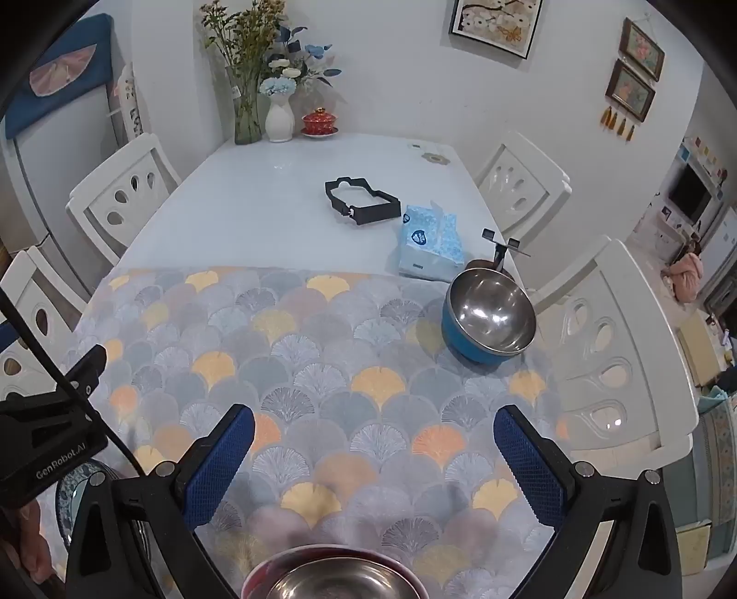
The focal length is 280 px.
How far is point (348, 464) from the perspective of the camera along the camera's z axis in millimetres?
255

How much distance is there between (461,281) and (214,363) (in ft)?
1.02

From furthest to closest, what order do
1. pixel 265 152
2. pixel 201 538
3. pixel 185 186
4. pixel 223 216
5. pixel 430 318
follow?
pixel 265 152
pixel 185 186
pixel 223 216
pixel 430 318
pixel 201 538

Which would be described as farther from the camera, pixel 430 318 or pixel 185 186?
pixel 185 186

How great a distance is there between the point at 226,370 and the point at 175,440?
0.10 metres

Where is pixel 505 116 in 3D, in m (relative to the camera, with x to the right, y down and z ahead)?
(0.456, -0.710, 0.679)

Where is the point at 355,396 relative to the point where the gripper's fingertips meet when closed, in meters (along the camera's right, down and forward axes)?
(-0.017, 0.038, 0.167)

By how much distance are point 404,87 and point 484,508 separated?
3.345 ft

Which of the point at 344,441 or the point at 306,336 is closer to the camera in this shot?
the point at 344,441

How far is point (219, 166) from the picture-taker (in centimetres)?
60.8

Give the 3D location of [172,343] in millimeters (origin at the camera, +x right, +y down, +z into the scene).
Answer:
(-255, 21, 302)

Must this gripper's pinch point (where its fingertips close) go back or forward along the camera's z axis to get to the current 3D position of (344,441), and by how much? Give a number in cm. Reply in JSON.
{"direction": "forward", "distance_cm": 13.9}

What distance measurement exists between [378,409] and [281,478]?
125 mm

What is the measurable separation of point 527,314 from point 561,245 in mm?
1141

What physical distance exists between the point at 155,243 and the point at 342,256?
378 mm

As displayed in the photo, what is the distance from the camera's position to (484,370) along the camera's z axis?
1.072 feet

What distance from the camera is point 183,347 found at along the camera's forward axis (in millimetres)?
301

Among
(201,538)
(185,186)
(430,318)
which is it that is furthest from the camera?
(185,186)

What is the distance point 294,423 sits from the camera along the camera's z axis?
0.27 metres

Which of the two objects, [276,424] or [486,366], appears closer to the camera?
[276,424]

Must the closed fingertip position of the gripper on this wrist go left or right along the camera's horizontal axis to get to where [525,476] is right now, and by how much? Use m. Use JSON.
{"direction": "right", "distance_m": 0.052}

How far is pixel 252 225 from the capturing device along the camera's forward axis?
46.0cm

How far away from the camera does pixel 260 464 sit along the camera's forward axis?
9.59 inches

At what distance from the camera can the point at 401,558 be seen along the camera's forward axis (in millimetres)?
203

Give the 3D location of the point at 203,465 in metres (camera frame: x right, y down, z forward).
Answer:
(-0.051, 0.042, 0.068)

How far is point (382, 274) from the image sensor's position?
15.61 inches

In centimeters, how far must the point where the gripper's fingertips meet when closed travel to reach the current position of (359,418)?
16.5
